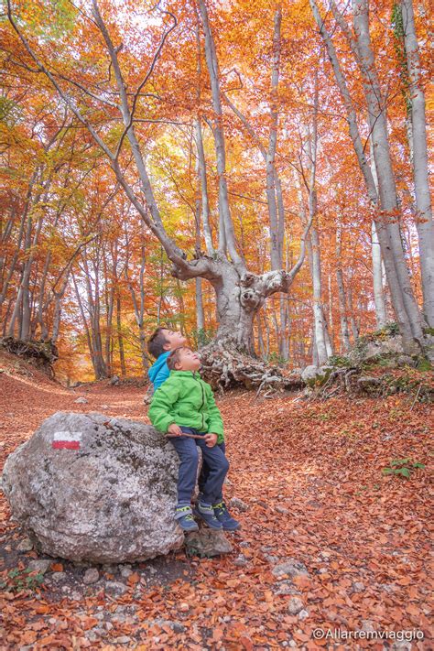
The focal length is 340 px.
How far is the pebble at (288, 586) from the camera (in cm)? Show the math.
Edges: (275, 591), (299, 591)
Real span ≈ 16.5 cm
Span in the image = 299 - 275 = 24 px
Depth = focal length * real span / span in the image = 340 * 16.5 / 24 = 233.8 cm
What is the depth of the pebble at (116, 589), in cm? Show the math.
Edges: (104, 588), (128, 589)
Real span ≈ 15.1 cm
Span in the image = sqrt((128 - 104)^2 + (589 - 588)^2) = 24 px
Depth = focal length * real span / span in the image = 340 * 15.1 / 24 = 213.9 cm
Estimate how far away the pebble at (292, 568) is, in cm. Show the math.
Edges: (271, 571), (306, 567)
Real span ≈ 25.2 cm
Span in the image = sqrt((306 - 271)^2 + (571 - 567)^2) = 35 px
Depth = focal length * real span / span in the image = 340 * 25.2 / 35 = 244.8 cm
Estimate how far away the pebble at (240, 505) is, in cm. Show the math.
Edges: (229, 501), (248, 508)
Real span ≈ 19.8 cm
Span in the image = sqrt((248 - 229)^2 + (508 - 501)^2) = 20 px
Depth = focal length * real span / span in the image = 340 * 19.8 / 20 = 336.6 cm
